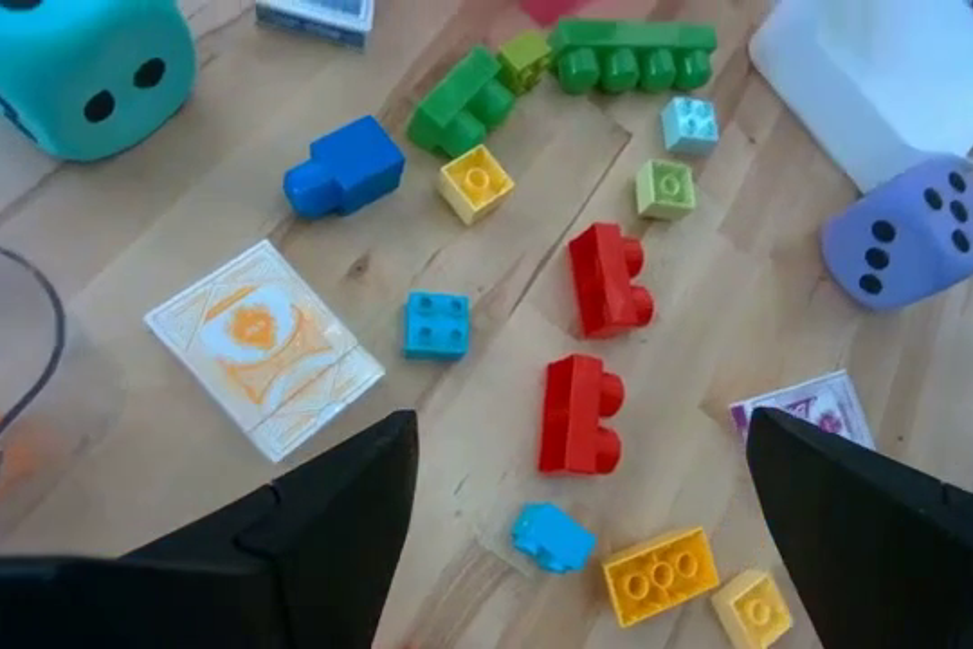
Suppose the yellow block at (x=476, y=182) and the small orange card at (x=267, y=348) trade spots. Would the yellow block at (x=476, y=182) then be the one farther right in the image? -> no
To keep a tool well away from the small orange card at (x=267, y=348), on which side of the long green block at (x=467, y=105) should it wait, left or right in the image? -> right
Measuring distance in pixels from the image's bottom edge, which of the yellow block at (x=476, y=182) or the small orange card at (x=267, y=348) is farther? -> the yellow block
Quick one, camera's view: which side of the yellow block at (x=476, y=182) is farther from the gripper, right or left? -> left
Taking the top-left corner as the origin, which would have the maximum y pixel coordinate, the small orange card at (x=267, y=348) or the long green block at (x=467, y=105)? -> the small orange card
